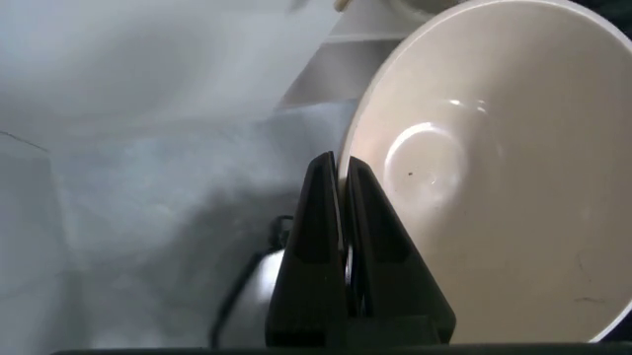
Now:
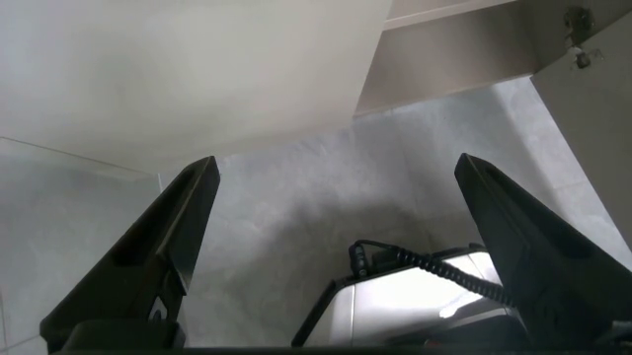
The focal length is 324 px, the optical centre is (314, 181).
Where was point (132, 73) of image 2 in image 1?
[113, 52]
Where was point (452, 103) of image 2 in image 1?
[348, 107]
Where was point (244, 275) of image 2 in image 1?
[157, 259]
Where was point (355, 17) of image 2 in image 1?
[306, 36]
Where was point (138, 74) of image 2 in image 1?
[118, 54]
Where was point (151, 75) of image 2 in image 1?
[129, 56]
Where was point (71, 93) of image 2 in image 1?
[39, 61]
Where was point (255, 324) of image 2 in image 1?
[168, 307]
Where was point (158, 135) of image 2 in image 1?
[95, 111]
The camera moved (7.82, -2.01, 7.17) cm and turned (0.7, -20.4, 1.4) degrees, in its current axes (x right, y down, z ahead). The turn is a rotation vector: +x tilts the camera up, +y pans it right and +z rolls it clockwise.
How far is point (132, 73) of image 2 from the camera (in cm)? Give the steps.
Match in image 1: (113, 52)
Lens distortion: small
Corrected for the turn = (113, 52) rotated by (-0.7, 20.4, -1.4) degrees = (247, 76)
Shift in x = 247 - 132 = 115 px
Pixels from centre = 247 - 314 = -67 px
Depth = (focal length * move right - pixels from centre * move ahead) / shift = (324 * 7.82 - (-67) * 7.17) / 115 = (2533.68 - (-480.39)) / 115 = 3014.07 / 115 = 26.2 cm
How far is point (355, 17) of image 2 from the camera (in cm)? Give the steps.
Match in image 1: (306, 36)
Lens distortion: small
Corrected for the turn = (306, 36) rotated by (-0.7, 20.4, -1.4) degrees = (421, 32)
Shift in x = 421 - 355 = 66 px
Pixels from centre = 421 - 314 = 107 px
Depth = (focal length * move right - pixels from centre * move ahead) / shift = (324 * 7.82 - 107 * 7.17) / 66 = (2533.68 - 767.19) / 66 = 1766.49 / 66 = 26.8 cm
